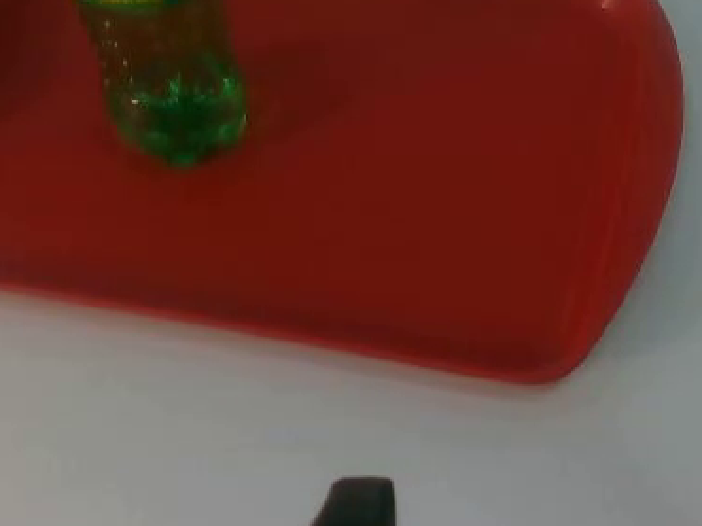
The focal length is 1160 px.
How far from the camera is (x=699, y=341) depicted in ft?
1.527

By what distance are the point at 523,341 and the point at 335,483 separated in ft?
0.319

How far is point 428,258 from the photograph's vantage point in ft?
1.644

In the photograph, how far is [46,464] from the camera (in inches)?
17.96

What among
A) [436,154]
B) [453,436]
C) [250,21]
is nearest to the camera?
[453,436]

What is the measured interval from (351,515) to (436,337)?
37.0 centimetres

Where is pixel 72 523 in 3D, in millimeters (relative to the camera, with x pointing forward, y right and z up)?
(440, -102, -96)

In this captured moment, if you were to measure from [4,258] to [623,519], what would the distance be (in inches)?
11.25

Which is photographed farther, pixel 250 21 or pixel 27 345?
pixel 250 21

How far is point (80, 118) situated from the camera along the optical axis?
575 mm

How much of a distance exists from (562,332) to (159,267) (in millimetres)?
176

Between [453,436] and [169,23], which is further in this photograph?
[169,23]

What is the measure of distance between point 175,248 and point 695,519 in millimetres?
246

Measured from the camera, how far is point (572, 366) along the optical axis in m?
0.451

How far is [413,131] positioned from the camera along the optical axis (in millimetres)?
551

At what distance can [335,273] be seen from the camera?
50.0 cm

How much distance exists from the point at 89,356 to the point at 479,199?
0.181 meters

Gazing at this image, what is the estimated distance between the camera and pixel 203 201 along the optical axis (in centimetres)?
53.3

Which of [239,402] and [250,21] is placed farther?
[250,21]

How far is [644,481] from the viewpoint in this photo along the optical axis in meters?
0.429

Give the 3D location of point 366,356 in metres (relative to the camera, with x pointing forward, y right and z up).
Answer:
(0.471, 0.006, -0.038)

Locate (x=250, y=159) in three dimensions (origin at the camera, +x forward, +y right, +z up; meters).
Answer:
(0.547, -0.047, 0.048)

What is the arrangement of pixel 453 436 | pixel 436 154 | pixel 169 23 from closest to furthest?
pixel 453 436 → pixel 169 23 → pixel 436 154
